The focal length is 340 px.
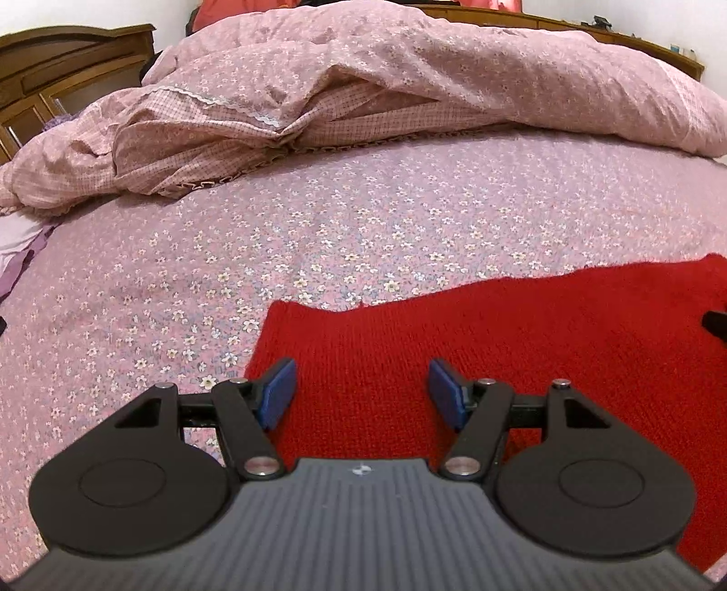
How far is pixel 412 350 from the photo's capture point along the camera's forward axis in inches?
6.86

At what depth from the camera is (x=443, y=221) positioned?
1.026 feet

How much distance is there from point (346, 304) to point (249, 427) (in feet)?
0.57

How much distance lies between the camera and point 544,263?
10.02 inches

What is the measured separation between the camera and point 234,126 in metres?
0.39

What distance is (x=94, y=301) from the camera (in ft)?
0.90

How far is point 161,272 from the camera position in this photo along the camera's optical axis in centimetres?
29.6

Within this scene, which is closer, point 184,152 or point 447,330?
point 447,330

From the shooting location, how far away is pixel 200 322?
0.792 feet

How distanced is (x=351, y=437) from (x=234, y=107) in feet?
1.50

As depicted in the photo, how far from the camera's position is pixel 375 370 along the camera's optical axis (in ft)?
0.54

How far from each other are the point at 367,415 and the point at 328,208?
24.8cm

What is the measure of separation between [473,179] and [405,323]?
9.44 inches

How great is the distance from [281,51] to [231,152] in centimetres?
20.9

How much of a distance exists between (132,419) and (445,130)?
0.51 metres

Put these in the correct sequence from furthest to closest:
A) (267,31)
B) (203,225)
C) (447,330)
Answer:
(267,31) > (203,225) > (447,330)

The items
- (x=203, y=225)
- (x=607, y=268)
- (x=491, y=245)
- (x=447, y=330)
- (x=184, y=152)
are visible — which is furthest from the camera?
(x=184, y=152)

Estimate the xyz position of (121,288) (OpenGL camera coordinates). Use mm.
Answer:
(-247, -3, -284)

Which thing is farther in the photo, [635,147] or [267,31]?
[267,31]

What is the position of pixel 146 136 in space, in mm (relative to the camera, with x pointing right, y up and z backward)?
(-313, 216, -383)

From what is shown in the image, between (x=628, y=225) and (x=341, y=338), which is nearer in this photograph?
(x=341, y=338)

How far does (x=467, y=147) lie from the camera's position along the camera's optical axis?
0.43 m

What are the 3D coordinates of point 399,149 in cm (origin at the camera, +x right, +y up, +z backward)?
(4.9, 18.6, -43.6)
